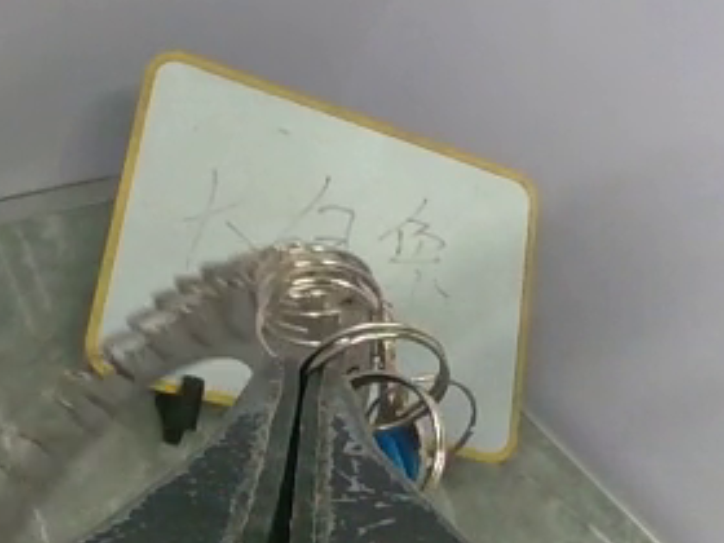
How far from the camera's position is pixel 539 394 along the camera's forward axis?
84.3 centimetres

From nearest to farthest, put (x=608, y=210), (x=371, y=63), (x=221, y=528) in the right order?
(x=221, y=528)
(x=608, y=210)
(x=371, y=63)

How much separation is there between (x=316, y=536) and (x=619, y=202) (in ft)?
2.351

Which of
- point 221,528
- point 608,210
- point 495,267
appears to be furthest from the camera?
point 608,210

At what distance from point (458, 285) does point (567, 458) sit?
173mm

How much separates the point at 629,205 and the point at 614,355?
4.74 inches

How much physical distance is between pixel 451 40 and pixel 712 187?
0.239 meters

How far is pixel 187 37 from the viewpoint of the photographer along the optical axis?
0.716 m

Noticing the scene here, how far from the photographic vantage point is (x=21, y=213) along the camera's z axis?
0.684 meters

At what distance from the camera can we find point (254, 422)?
116 mm

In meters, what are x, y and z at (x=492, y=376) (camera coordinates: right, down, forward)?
(0.090, 0.072, 0.701)

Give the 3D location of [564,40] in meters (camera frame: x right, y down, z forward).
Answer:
(0.153, -0.175, 0.766)

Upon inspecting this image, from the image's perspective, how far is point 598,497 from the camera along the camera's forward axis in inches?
29.78

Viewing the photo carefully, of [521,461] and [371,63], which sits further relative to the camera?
[371,63]

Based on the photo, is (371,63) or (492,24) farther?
(371,63)

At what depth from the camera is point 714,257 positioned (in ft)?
2.411

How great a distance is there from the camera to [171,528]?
0.086 m

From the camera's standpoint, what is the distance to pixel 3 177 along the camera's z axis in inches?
27.07

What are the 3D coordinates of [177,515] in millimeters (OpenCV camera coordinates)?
(-16, 22, 89)

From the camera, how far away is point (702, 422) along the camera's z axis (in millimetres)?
769

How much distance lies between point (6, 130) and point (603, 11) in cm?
43.0

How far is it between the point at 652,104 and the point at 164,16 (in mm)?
353

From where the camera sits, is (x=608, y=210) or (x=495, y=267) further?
(x=608, y=210)
